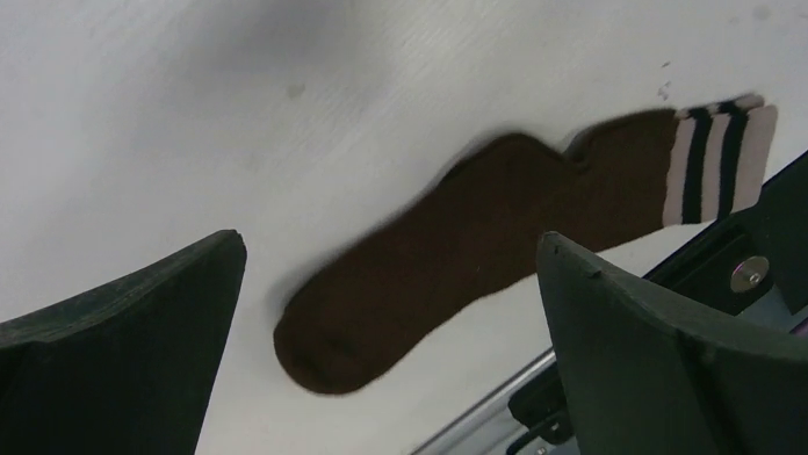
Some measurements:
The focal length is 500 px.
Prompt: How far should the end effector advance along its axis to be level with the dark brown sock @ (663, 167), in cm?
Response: 10.4 cm

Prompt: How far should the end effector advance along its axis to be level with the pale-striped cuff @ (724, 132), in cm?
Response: 11.7 cm

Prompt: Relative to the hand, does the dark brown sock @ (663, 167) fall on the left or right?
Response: right

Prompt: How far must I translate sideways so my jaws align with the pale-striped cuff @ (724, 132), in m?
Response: 0.181 m to the right

